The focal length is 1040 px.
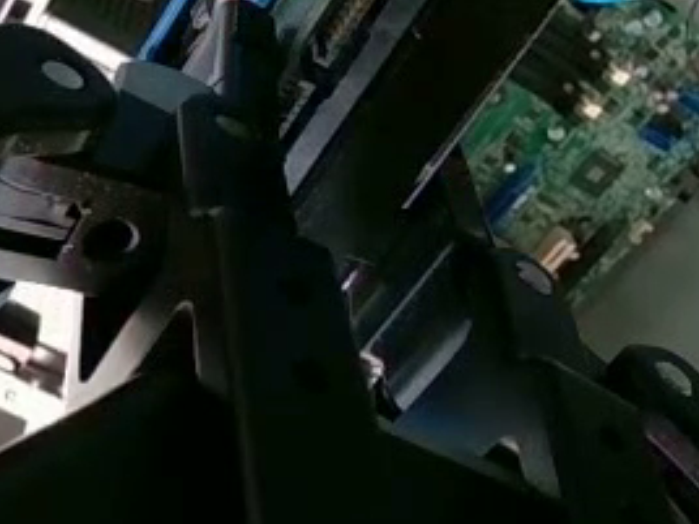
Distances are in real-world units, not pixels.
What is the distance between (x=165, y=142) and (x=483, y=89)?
4.4 cm

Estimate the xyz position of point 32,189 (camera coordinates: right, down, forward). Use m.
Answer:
(-0.032, -0.007, 0.103)

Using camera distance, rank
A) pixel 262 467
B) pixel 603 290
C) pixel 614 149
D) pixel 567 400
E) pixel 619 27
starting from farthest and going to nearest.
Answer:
pixel 603 290
pixel 614 149
pixel 619 27
pixel 567 400
pixel 262 467

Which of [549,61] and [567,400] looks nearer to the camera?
[567,400]

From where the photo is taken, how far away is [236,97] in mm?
124

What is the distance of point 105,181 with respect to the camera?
10.8 cm

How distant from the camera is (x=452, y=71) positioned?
0.133m

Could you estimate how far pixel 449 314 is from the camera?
13.3cm

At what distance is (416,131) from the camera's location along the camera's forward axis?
0.137 metres

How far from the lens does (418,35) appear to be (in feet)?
0.427

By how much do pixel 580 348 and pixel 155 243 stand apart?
0.165ft

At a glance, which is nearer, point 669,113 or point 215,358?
point 215,358

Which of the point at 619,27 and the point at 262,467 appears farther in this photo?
the point at 619,27

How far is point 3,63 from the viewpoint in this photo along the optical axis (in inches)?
4.04

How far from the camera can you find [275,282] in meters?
0.094

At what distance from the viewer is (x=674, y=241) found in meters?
0.549

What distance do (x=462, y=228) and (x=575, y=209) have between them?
428 millimetres

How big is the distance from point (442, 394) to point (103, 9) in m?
0.246

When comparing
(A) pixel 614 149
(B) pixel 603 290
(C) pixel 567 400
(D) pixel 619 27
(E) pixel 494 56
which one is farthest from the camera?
(B) pixel 603 290

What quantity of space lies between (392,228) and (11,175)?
5.8cm

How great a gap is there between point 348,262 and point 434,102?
0.026m

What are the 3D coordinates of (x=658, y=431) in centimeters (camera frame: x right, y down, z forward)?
(3.4, 1.9, 12.0)

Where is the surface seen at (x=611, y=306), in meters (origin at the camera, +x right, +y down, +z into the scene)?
(0.140, 0.023, 0.572)
